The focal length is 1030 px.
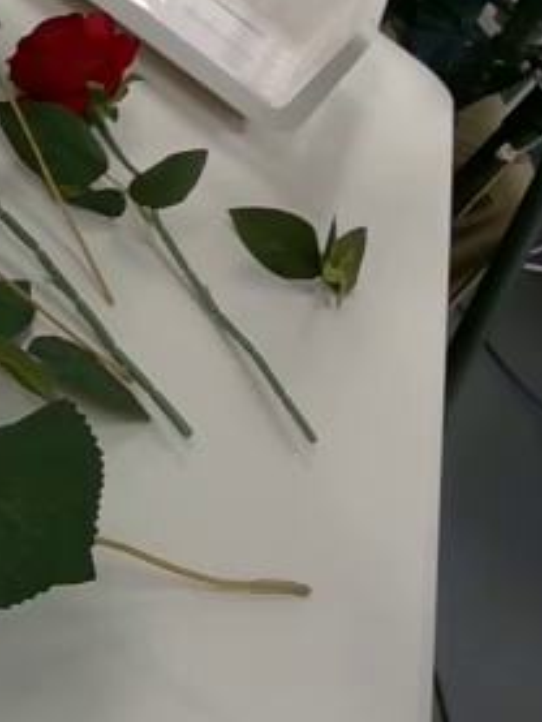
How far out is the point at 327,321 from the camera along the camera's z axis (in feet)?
2.287

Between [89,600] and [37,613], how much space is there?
0.088ft

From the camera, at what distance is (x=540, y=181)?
1.299m

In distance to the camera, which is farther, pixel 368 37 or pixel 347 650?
pixel 368 37

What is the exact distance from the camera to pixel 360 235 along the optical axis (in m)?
0.745

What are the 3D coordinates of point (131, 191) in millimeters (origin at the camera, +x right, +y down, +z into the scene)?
(-86, -105, 625)

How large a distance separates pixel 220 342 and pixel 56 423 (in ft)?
0.911

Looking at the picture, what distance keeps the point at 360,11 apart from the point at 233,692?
54.9 centimetres

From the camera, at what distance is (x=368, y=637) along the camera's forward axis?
0.544 metres

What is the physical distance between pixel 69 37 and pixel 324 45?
338mm

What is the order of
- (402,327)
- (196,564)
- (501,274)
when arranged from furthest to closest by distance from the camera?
1. (501,274)
2. (402,327)
3. (196,564)

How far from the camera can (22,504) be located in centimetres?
31.8

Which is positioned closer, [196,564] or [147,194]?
[196,564]

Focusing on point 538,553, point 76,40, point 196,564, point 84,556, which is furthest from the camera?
point 538,553

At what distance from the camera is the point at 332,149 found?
871mm

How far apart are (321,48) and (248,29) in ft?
0.284

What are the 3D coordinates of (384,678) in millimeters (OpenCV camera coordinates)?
(53, 151, 534)

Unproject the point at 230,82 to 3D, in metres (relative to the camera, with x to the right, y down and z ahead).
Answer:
(-0.030, -0.212, 0.759)

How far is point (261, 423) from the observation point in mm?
593

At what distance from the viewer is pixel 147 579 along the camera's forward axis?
18.74 inches

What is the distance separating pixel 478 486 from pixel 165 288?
1587 millimetres

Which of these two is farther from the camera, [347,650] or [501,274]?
[501,274]

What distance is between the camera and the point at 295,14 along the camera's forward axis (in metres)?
0.948
